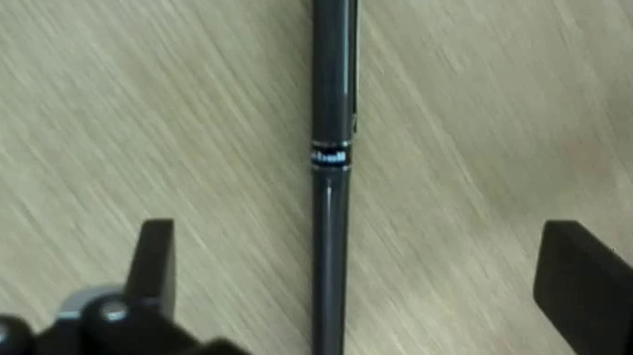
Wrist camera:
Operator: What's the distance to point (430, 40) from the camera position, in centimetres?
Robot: Roughly 18.2 cm.
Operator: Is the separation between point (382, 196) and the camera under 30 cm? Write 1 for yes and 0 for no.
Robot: 1
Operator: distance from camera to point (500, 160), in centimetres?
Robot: Around 19.8 cm.
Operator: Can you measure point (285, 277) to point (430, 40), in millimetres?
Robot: Around 76 mm, point to point.
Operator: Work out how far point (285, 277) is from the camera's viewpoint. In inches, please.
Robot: About 7.6 in.
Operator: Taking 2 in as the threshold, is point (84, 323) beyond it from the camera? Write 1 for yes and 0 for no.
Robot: 1
